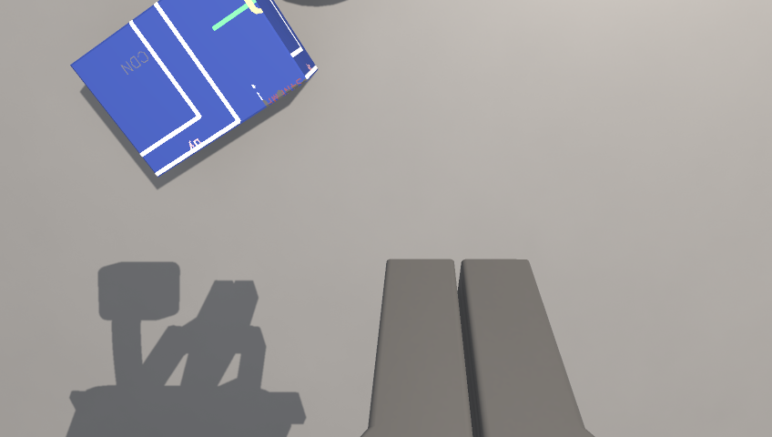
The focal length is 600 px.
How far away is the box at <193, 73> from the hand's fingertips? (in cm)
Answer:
22.0
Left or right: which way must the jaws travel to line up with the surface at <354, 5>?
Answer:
left
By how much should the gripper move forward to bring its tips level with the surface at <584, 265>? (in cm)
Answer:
17.7
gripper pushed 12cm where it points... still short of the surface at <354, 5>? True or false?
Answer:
true
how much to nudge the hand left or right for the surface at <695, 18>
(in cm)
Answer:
14.1 right
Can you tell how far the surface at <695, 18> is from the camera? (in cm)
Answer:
29.7
